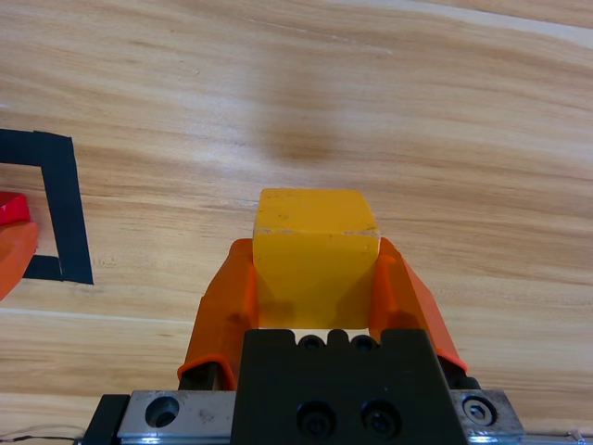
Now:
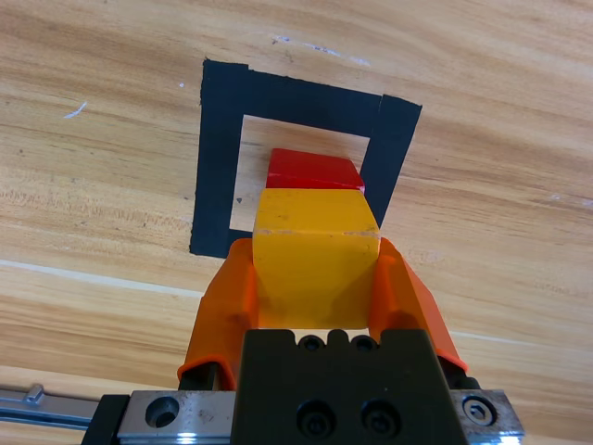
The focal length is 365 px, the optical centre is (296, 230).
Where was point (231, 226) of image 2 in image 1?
out of view
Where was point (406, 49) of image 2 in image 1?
[35, 93]
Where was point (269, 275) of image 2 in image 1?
moved
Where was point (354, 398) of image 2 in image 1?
on the gripper
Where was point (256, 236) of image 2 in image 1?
moved
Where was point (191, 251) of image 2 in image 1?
out of view
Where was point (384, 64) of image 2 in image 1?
[22, 106]
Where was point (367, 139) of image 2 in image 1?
[39, 168]
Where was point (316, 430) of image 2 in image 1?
on the gripper
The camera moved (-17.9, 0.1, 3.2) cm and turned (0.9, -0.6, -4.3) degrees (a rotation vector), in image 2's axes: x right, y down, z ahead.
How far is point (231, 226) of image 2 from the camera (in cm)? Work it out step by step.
Same point in image 1: out of view, so can't triangulate
Estimated depth: about 20.0 cm
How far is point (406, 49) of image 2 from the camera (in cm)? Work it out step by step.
Same point in image 1: (35, 93)
Lens distortion: small
With the camera's turn undone = (35, 93) rotated by (-0.9, 0.6, 4.3) degrees = (53, 82)
Parallax in x = 53 - 406 = -353 px
Pixels from centre = 53 - 296 = -243 px
Depth = (focal length * move right - pixels from centre * move ahead) / parallax = (365 * (-17.9) - (-243) * 3.2) / (-353) = (-6533.5 - (-777.6)) / (-353) = -5755.9 / (-353) = 16.3 cm
